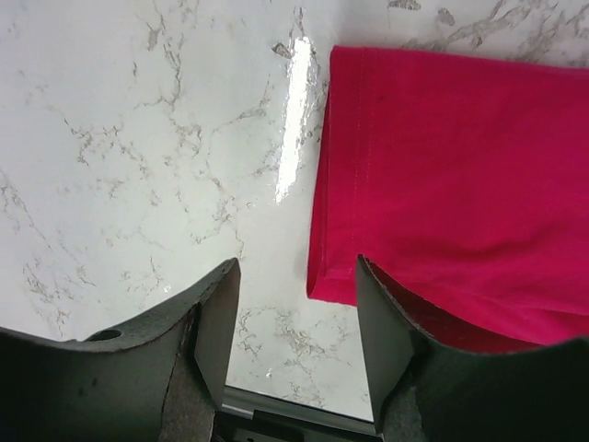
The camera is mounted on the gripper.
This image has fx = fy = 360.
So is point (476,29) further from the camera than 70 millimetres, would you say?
Yes

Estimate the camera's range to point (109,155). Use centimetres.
Close to 23.5 centimetres.

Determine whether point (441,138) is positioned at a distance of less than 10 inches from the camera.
Yes

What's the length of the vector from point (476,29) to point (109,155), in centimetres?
The distance is about 22.3 centimetres.

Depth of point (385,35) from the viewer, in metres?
Around 0.175 metres.

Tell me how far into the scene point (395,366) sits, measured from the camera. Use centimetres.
Depth: 8.7 centimetres.

